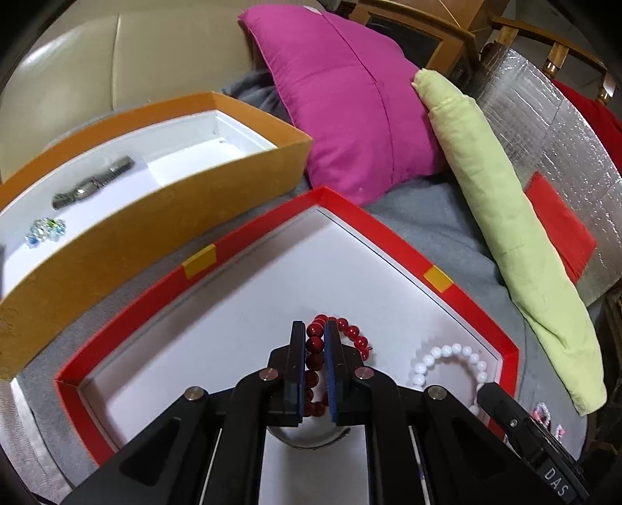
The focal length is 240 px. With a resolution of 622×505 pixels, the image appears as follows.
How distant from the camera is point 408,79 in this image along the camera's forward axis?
25.6cm

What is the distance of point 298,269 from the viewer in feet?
0.597

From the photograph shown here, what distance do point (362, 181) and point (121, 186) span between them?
26.1 centimetres

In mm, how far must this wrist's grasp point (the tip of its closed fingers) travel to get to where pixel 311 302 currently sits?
39

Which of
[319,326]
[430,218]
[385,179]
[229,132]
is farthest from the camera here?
[430,218]

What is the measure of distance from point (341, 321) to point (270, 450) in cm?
9.5

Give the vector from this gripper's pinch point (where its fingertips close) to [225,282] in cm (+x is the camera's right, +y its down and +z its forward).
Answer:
(-5.9, -2.3, 2.7)

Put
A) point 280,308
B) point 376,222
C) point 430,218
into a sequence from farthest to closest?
point 430,218 → point 376,222 → point 280,308

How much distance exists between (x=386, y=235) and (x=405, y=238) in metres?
0.051

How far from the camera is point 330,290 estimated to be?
178 millimetres

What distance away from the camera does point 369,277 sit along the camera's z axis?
0.196 meters

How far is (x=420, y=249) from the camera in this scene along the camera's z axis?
248 millimetres

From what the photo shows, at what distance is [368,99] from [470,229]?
264mm

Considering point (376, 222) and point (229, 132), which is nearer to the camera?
point (376, 222)

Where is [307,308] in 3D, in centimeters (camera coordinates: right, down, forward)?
(-0.2, 2.9, 16.5)

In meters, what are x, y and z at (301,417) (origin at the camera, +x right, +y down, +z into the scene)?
(-0.003, 0.050, 0.068)

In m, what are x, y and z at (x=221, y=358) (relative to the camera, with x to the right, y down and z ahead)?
(-0.053, 0.055, 0.128)

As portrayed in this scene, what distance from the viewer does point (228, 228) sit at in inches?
7.47

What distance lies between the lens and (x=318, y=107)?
225 mm

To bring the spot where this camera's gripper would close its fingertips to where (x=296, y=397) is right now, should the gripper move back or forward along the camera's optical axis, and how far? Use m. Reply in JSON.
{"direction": "back", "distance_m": 0.059}

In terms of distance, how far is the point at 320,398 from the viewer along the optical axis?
12.7 centimetres

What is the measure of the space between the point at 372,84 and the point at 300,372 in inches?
12.65

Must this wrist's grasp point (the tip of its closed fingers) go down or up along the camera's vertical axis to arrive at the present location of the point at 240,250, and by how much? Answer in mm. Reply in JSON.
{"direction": "up", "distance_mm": 46}

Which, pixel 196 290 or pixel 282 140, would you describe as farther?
pixel 282 140

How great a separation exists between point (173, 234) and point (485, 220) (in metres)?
0.378

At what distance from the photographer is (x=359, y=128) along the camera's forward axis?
23.3 cm

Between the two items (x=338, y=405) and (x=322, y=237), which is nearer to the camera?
(x=338, y=405)
